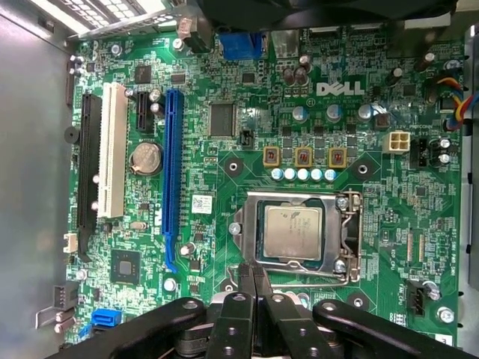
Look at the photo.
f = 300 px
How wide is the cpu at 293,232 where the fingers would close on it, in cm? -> 3.2 cm
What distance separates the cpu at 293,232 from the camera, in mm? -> 170 mm
